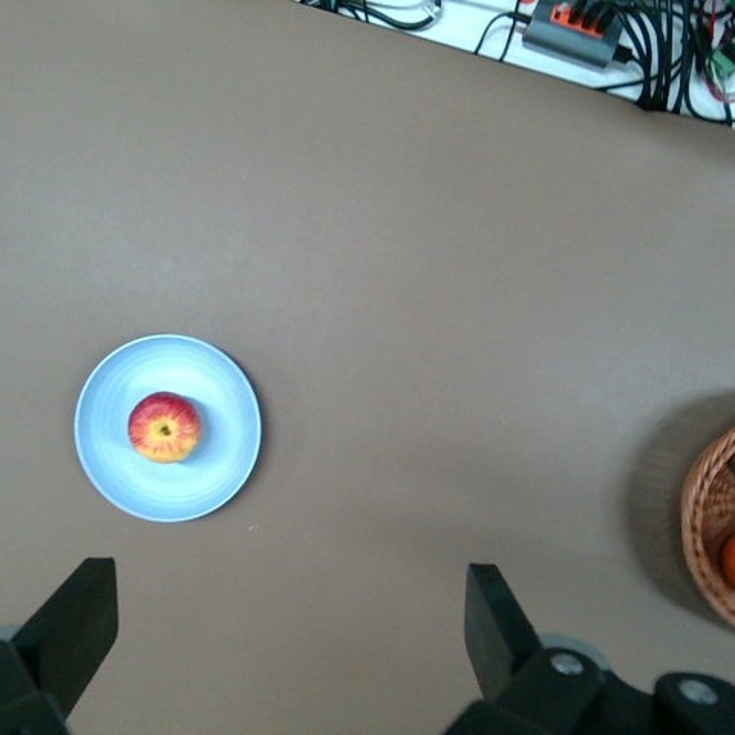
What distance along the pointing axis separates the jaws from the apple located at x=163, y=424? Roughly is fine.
approximately 41 cm
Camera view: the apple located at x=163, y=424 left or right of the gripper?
left
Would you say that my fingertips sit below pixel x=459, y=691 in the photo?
no
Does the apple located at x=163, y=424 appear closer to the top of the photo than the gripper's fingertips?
yes
